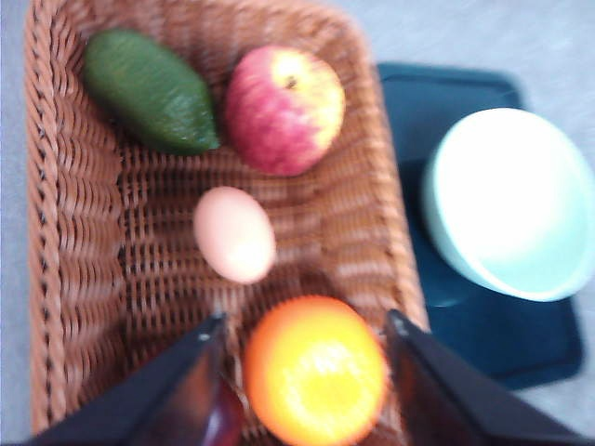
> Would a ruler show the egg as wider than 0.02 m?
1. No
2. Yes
2. Yes
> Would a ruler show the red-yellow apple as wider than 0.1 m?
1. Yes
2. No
2. No
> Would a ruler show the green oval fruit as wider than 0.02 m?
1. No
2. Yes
2. Yes
